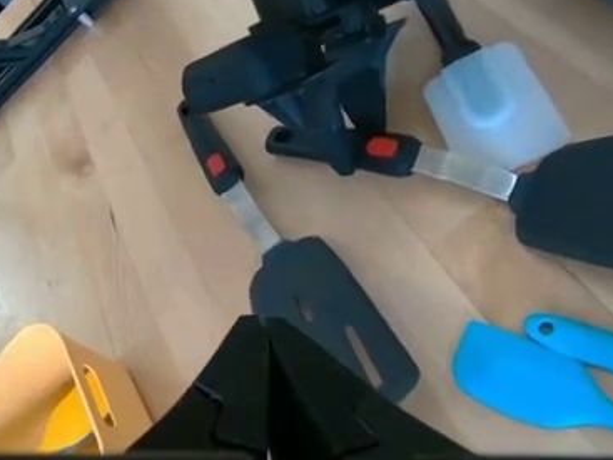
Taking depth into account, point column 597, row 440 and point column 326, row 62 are 21.9cm apart.
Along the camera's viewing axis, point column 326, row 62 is 28.6cm out.
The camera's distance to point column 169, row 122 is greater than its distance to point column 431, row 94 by 10.6cm.
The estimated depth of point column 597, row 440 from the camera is 26.6cm.
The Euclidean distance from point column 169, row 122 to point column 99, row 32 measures 19.8cm.
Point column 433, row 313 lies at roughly 31.9cm from the camera.
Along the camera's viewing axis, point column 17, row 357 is 34.6cm out.
